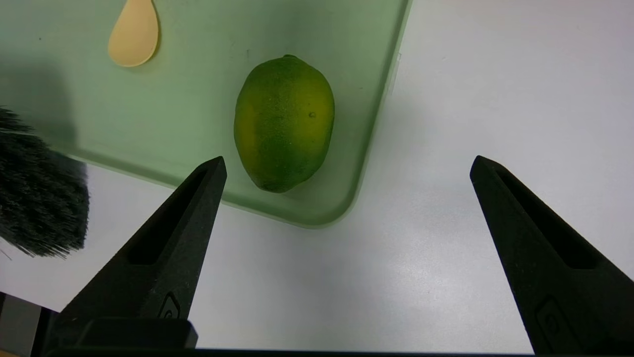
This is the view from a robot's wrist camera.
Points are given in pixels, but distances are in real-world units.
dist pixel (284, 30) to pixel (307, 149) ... 0.107 m
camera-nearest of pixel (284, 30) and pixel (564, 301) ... Pixel (564, 301)
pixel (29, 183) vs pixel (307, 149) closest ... Pixel (307, 149)
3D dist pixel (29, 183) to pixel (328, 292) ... 0.243 m
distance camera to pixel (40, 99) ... 0.268 m
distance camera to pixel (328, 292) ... 0.249 m
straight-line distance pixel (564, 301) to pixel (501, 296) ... 0.191 m
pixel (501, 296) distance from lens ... 0.232 m
